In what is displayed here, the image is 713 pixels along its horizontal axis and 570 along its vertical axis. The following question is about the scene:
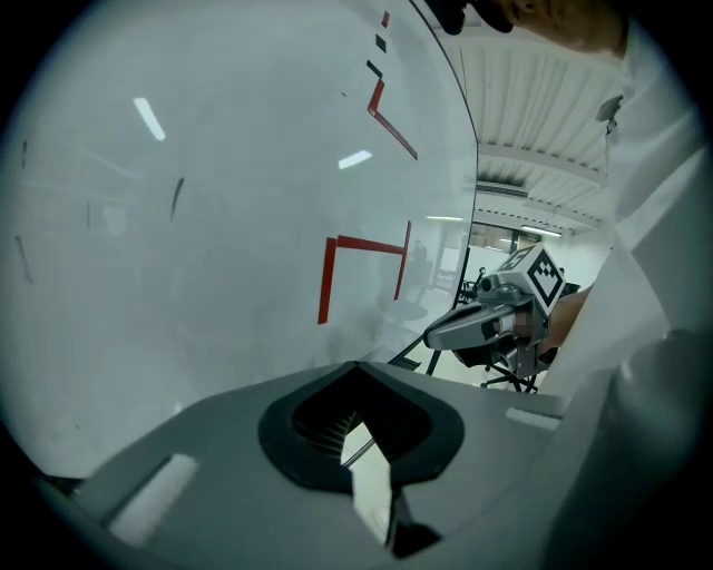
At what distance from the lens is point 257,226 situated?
0.094 m

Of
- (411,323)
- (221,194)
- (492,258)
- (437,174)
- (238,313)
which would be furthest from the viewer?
(492,258)

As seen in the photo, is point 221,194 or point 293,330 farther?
point 293,330

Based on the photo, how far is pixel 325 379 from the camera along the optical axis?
0.085m

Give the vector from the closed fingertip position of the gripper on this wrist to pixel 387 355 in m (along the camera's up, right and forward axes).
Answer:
(-0.083, 0.045, 0.187)

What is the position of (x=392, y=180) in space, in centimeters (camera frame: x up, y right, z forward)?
(12.4, 4.1, 18.3)

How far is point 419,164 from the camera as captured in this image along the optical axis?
0.724 ft

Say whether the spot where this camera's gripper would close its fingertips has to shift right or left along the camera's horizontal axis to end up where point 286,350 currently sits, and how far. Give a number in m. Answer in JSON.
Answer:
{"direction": "left", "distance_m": 0.069}

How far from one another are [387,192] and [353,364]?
0.595 feet

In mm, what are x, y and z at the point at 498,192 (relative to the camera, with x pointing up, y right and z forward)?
(1790, 2745, 2494)

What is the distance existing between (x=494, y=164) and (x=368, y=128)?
340.3 centimetres

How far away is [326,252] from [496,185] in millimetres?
3979

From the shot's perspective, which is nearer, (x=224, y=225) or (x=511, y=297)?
(x=224, y=225)

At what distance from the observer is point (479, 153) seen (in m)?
1.730

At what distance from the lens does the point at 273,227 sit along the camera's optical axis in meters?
0.102

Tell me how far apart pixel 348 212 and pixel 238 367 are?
15.7cm

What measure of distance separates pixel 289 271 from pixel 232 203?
0.059 meters

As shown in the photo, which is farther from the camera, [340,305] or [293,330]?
[340,305]

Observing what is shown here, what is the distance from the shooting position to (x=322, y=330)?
15.9 cm

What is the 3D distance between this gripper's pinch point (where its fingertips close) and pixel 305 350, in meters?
0.070

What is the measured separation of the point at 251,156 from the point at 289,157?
0.026m

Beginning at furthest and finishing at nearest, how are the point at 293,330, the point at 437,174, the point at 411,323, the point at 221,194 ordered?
the point at 411,323
the point at 437,174
the point at 293,330
the point at 221,194

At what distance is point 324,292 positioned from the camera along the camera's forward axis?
0.150m

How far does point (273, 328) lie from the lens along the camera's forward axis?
0.390 ft

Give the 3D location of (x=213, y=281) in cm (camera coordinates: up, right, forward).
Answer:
(0.1, -8.5, 8.1)

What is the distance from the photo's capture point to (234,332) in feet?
0.315

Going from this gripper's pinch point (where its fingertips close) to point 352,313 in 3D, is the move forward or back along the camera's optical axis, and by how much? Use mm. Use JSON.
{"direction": "forward", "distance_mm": 79}
